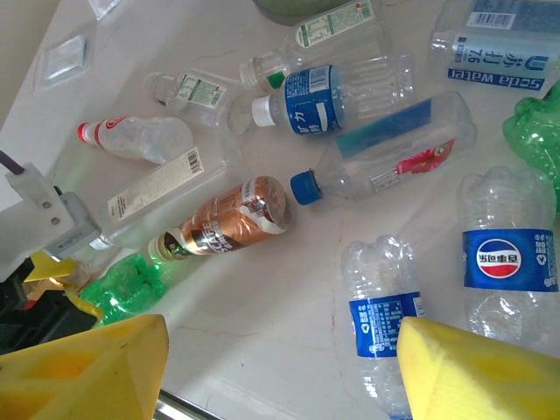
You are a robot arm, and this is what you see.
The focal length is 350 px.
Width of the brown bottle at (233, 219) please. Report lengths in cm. 5.3 cm
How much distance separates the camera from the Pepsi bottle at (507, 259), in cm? 22.9 cm
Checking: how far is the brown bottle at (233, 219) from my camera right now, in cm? 31.6 cm
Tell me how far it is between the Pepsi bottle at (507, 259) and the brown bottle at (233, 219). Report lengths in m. 0.216 m
